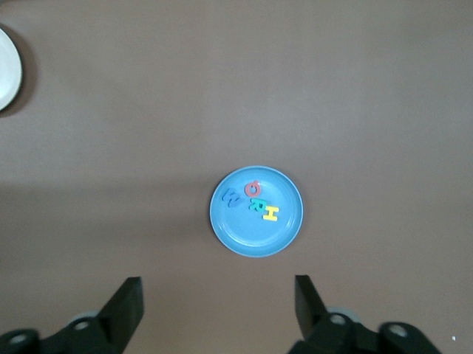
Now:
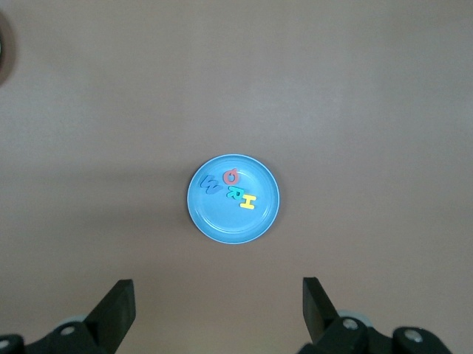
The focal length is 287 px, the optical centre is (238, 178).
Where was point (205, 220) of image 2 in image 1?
[228, 233]
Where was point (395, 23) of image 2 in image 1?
[410, 29]
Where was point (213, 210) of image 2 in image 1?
[235, 223]
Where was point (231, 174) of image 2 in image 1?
[253, 186]
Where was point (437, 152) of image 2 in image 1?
[460, 155]
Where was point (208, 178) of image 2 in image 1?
[230, 191]
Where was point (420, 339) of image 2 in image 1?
on the gripper
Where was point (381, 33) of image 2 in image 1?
[397, 39]
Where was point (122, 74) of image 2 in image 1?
[140, 92]
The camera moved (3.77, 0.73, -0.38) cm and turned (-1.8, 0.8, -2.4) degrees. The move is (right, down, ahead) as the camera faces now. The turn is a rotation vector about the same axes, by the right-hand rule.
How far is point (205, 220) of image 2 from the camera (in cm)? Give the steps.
Same point in image 1: (228, 233)
Lens distortion: small
Without the rotation = (228, 233) rotated by (1.8, -0.8, 2.4) degrees = (222, 223)
Parallax in x = 222 - 205 = 17 px
Pixels from centre = 222 - 238 = -16 px
Depth = (focal length * move right - pixels from centre * move ahead) / parallax = (287 * 3.77 - (-16) * (-0.38)) / 17 = (1081.99 - 6.08) / 17 = 1075.91 / 17 = 63.3 cm
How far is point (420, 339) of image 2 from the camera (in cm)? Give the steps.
Same point in image 1: it moves with the camera, so can't triangulate
Depth ~ 9.2 cm
